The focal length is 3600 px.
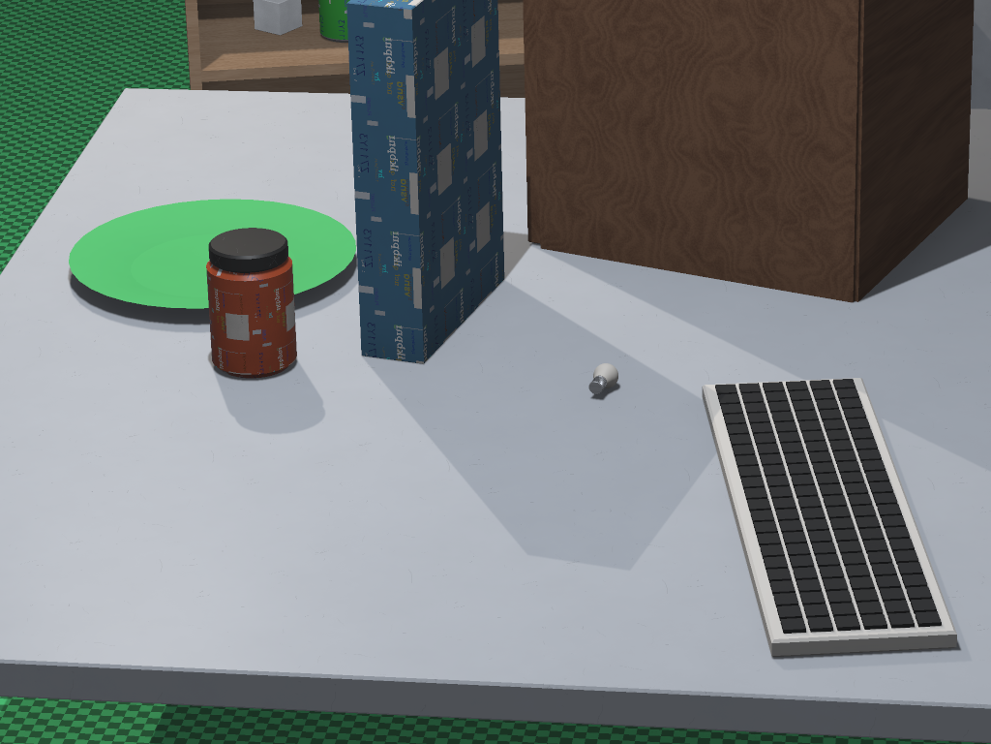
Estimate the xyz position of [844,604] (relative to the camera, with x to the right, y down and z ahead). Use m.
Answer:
(0.247, 0.164, 2.545)

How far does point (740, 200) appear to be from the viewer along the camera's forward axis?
3.091 meters

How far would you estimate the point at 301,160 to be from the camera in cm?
342.1

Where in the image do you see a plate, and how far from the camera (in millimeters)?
(177, 249), 3213 millimeters

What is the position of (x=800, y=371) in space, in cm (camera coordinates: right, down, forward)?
(25.0, 0.0, 295.1)

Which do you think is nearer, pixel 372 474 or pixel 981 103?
pixel 372 474

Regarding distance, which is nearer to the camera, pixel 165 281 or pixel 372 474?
pixel 372 474

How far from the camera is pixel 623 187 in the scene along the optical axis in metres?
3.141

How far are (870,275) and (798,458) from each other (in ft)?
1.232

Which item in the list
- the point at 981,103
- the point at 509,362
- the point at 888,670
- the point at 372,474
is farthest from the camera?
the point at 981,103

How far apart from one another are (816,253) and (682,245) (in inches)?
4.97

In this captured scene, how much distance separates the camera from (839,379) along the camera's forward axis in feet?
9.495

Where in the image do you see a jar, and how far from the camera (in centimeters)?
[251, 302], 293.0 centimeters

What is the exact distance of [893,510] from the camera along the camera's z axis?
8.786 ft

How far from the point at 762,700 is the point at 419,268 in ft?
2.043

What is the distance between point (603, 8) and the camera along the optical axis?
3083mm

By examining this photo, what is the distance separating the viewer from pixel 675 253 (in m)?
3.142

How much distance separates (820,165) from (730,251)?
12.4 centimetres

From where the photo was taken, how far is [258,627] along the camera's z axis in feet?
8.429
